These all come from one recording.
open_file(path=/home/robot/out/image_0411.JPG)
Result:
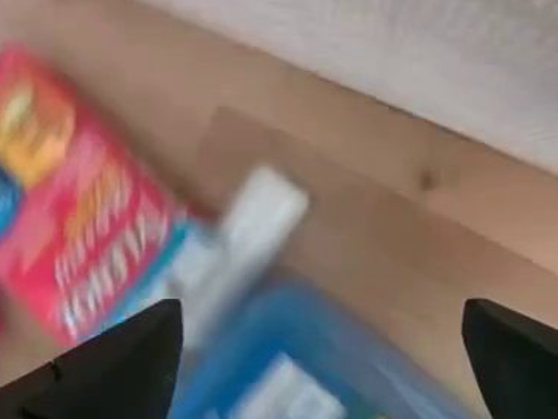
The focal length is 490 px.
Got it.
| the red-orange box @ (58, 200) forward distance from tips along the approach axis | 93 mm. |
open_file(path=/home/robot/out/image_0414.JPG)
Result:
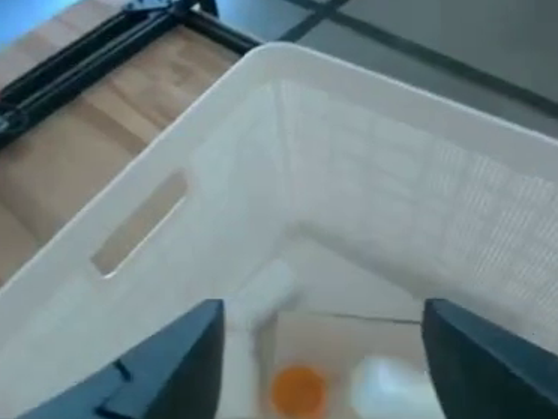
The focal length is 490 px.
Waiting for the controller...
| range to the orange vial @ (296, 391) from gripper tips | 283 mm. |
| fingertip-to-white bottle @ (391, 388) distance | 277 mm. |
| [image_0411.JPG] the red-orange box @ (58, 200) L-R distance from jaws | Left by 104 mm. |
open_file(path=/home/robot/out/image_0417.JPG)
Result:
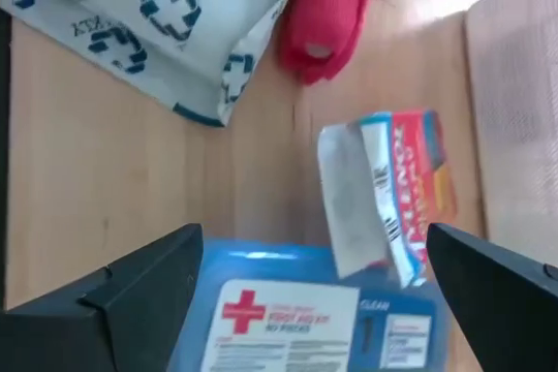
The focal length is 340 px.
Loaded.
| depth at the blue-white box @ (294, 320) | 149 mm. |
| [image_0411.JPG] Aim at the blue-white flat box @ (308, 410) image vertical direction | Down. |
